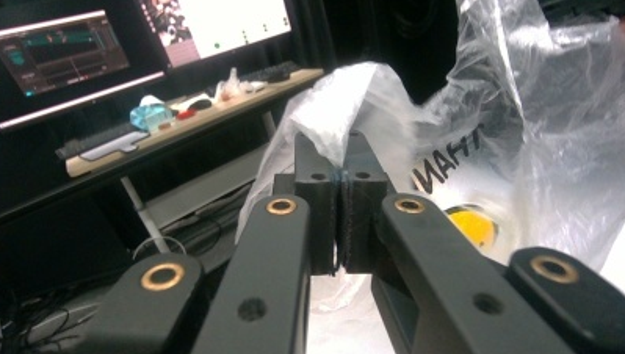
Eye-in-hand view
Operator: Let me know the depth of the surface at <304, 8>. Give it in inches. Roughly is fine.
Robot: 61 in
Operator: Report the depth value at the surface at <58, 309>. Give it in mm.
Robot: 1564 mm
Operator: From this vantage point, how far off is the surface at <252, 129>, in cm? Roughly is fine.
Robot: 180 cm
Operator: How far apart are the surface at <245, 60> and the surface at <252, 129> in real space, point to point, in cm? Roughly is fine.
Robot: 36 cm
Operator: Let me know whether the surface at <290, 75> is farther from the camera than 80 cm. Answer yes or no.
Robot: Yes
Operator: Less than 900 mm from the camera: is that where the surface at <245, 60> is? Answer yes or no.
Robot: No
